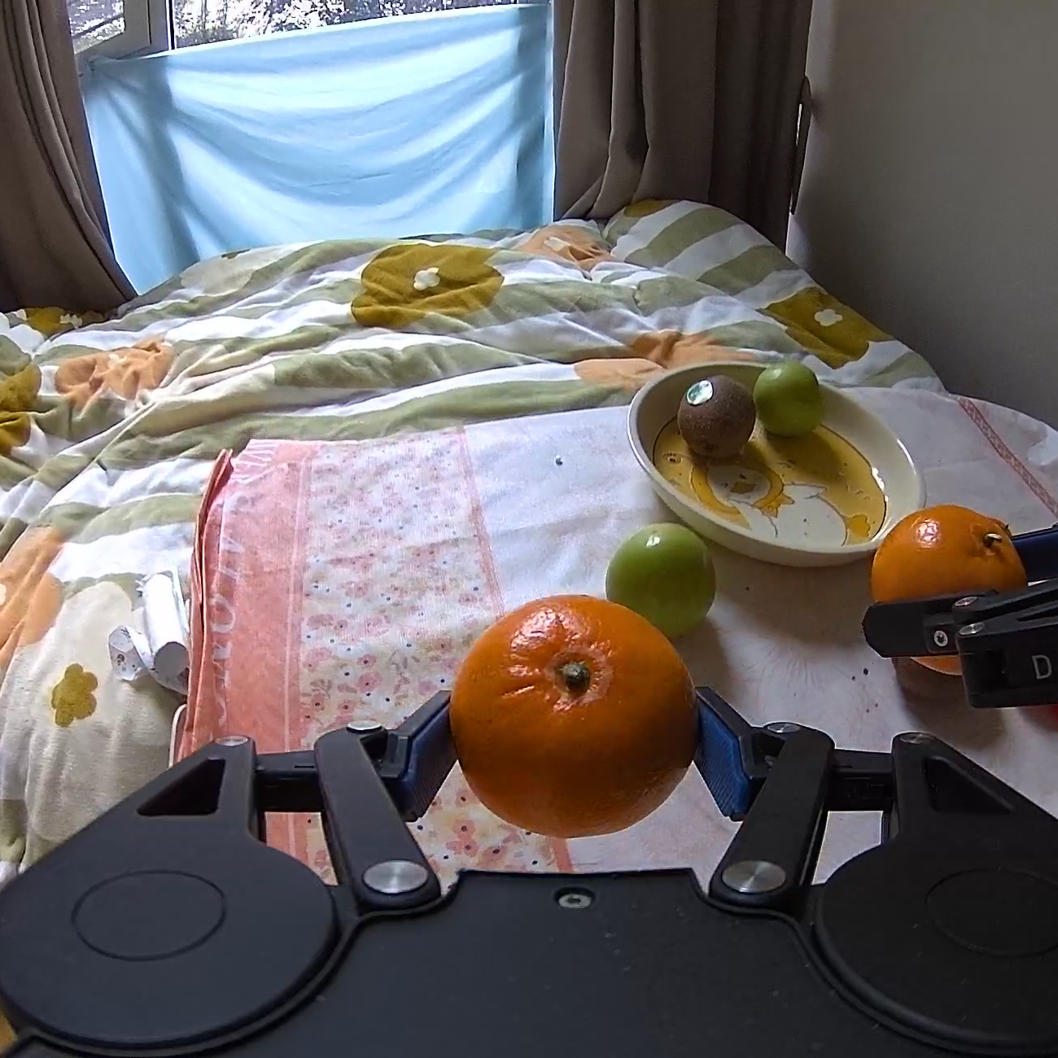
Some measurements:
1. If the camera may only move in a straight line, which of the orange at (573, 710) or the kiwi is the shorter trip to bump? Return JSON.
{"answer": "the orange"}
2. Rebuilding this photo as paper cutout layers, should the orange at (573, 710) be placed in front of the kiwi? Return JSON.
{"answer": "yes"}
